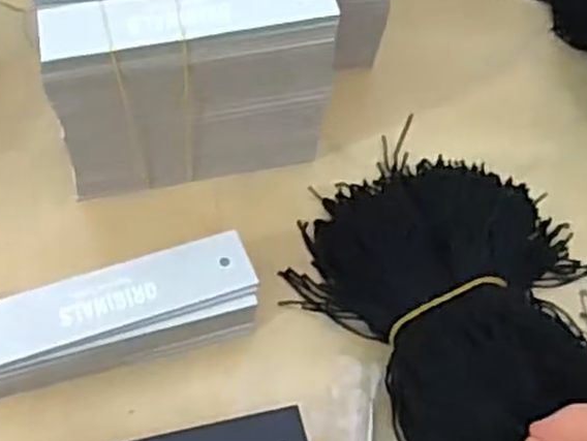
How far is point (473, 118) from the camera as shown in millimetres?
457

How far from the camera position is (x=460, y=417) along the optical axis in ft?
1.072

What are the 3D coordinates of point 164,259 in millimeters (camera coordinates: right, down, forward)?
(-59, 18, 367)

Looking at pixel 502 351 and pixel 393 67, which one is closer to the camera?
pixel 502 351

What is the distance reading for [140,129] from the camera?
1.236ft

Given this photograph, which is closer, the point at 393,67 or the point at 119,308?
the point at 119,308

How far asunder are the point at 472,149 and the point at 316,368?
6.03 inches

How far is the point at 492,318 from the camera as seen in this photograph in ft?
1.111

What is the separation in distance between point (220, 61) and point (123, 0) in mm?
50

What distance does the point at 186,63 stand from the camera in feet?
1.139

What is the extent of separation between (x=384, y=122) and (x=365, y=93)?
2.6 cm

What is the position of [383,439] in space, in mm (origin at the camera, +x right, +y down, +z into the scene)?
(37, 92, 346)

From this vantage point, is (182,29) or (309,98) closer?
(182,29)

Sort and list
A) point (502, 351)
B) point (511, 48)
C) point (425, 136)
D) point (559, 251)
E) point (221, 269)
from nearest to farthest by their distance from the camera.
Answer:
point (502, 351) → point (221, 269) → point (559, 251) → point (425, 136) → point (511, 48)

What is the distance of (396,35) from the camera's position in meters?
0.498

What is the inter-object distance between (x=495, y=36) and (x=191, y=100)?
22.1cm

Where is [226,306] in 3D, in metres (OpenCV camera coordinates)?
(-0.030, 0.038, 0.358)

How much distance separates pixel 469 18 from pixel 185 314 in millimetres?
275

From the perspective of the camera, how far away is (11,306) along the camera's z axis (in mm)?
344

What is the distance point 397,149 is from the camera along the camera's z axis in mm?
444

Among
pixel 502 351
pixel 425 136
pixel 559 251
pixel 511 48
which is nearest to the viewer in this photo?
pixel 502 351

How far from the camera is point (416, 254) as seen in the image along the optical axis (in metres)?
0.367
